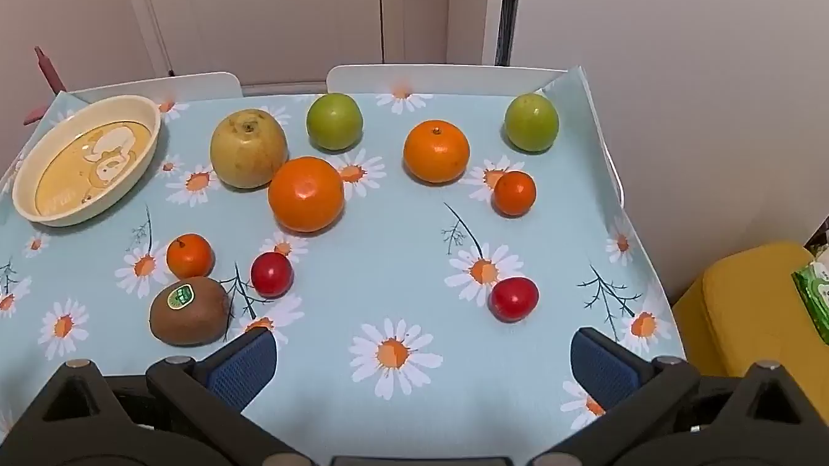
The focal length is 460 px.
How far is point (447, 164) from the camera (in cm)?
38.9
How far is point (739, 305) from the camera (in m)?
0.68
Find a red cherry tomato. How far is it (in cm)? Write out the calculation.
Position in the image: (271, 273)
Edge pixels: (271, 251), (271, 297)
Size in the image = 297 - 251 = 46 px
Physical size ≈ 3.3 cm
Distance from the camera = focal length × physical size / size in the image = 460 × 3.3 / 46 = 33.0 cm
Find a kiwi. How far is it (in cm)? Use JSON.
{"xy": [188, 312], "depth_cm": 28.2}
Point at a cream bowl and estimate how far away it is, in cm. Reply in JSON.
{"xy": [120, 109], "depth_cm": 46.2}
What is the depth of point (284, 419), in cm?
27.2
